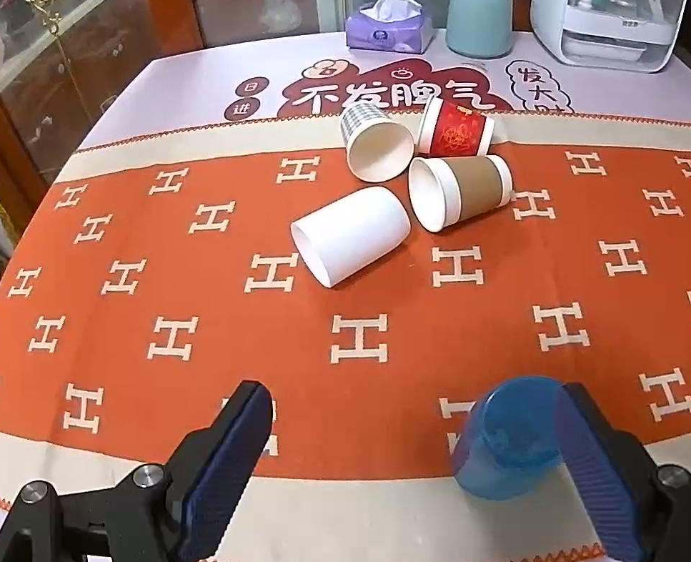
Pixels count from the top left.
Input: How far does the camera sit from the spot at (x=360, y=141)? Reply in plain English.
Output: The distance from the camera to the spot at (x=360, y=141) comes out to 17.3 in.
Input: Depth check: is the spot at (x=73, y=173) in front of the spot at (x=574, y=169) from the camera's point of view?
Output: no
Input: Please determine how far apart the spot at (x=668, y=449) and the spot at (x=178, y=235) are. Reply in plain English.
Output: The spot at (x=668, y=449) and the spot at (x=178, y=235) sit about 20.6 in from each other.
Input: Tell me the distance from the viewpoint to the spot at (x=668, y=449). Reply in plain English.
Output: The distance between the lens and the spot at (x=668, y=449) is 10.4 in.
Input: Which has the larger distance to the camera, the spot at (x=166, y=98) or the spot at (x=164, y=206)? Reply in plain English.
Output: Given the spot at (x=166, y=98) and the spot at (x=164, y=206), the farther one from the lens is the spot at (x=166, y=98).
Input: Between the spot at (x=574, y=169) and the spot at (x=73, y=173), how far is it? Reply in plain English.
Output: distance from the spot at (x=73, y=173) to the spot at (x=574, y=169) is roughly 28.3 in
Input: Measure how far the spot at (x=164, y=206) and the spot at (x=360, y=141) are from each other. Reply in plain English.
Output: The segment joining the spot at (x=164, y=206) and the spot at (x=360, y=141) has a length of 9.8 in.
